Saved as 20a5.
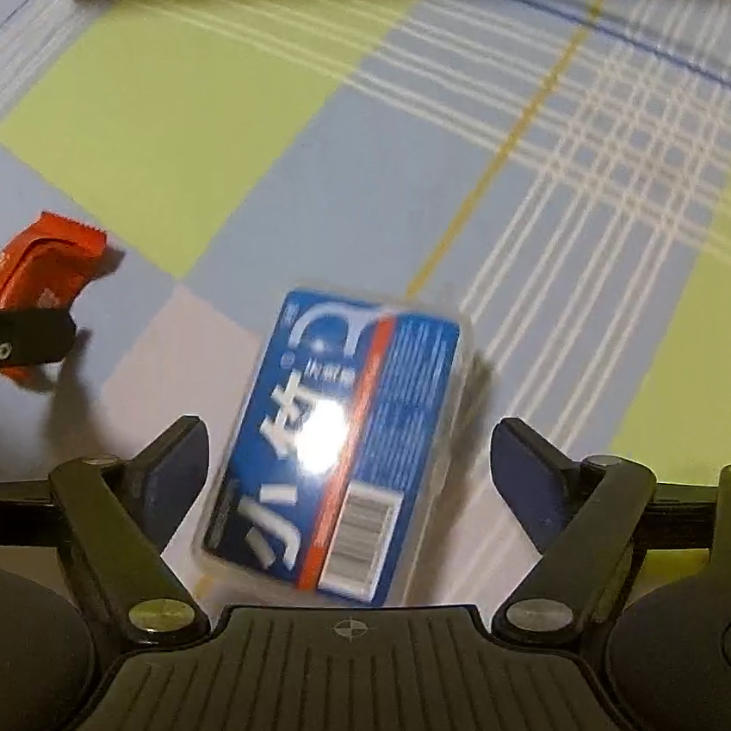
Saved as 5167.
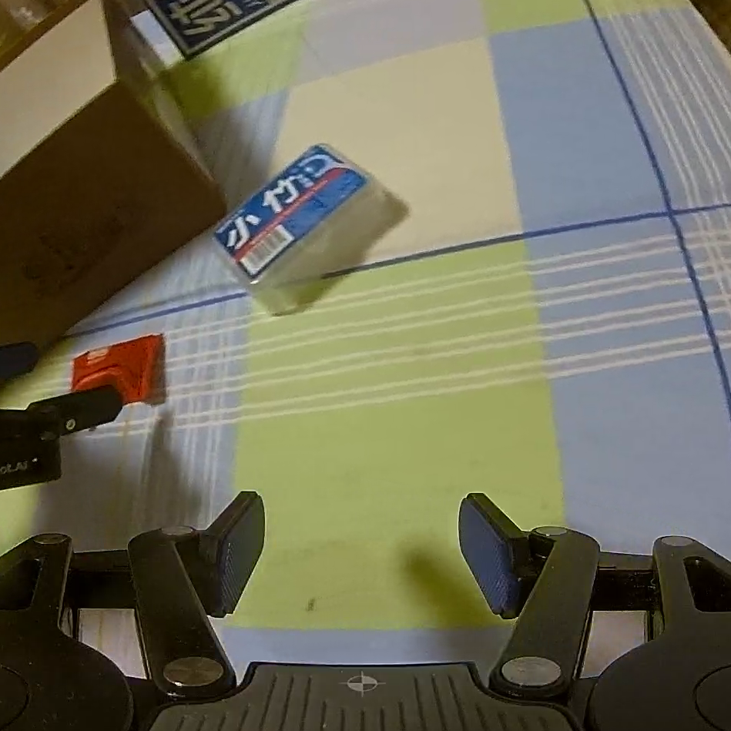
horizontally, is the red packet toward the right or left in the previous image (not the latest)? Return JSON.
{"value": "left"}
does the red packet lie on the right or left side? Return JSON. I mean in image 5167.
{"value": "left"}
